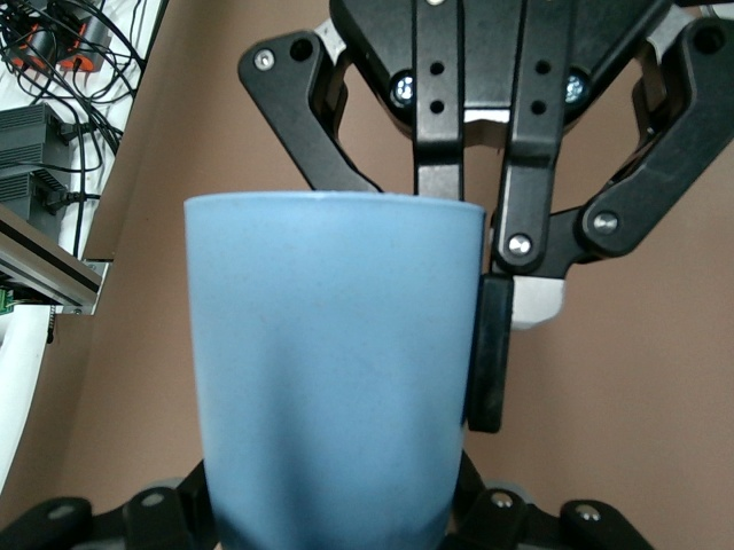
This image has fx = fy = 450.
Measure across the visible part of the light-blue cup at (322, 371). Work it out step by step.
Real span ≈ 6.1 cm
Edges: (196, 371), (467, 371)
Span in pixels = 467 − 196 = 271 px
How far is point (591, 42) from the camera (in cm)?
10.9
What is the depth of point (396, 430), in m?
0.09
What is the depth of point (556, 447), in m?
0.47
